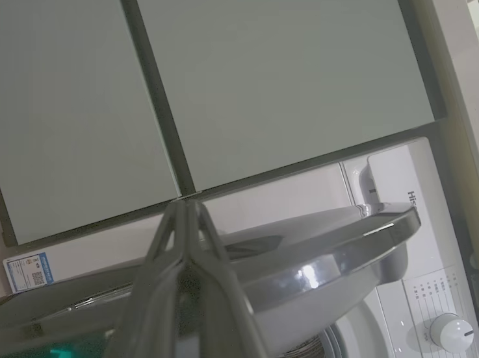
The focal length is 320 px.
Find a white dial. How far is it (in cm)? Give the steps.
Position in the image: (451, 329)
Edge pixels: (442, 347), (462, 318)
Apparent size = √((462 − 442)² + (347 − 318)²) = 35 px
Physical size ≈ 5.4 cm
Depth = focal length × physical size / apparent size = 320 × 5.4 / 35 = 49.4 cm
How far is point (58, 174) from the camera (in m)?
0.61
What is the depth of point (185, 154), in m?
0.54
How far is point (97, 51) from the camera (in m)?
0.58
